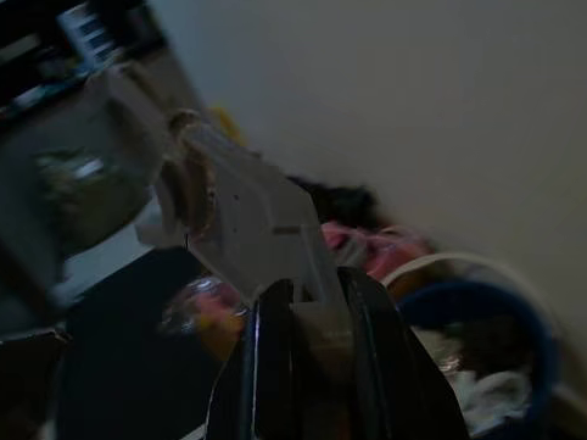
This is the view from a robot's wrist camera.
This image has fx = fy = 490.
- Could you estimate how much farther the spot at pixel (x=541, y=338) is from the camera than the spot at pixel (x=289, y=296) in centimetres? Just the number.
= 67.7
- Could you estimate how much farther the blue rubbish bin located at (x=485, y=347) is from the camera than the spot at pixel (x=257, y=177) in centimetres? Just the number.
= 69.9
- Could you estimate how much farther the spot at pixel (x=436, y=243) is from the camera than the spot at pixel (x=391, y=308) in centimetres? Just the number.
= 90.9
- What's the z-distance of the spot at pixel (x=218, y=410) from the camera in centimetres? Just the number.
= 8.3
- What is the true 3D distance from the spot at pixel (x=289, y=296) to the blue rubbish bin located at (x=485, y=347) in centimetres? Just the number.
= 82.6
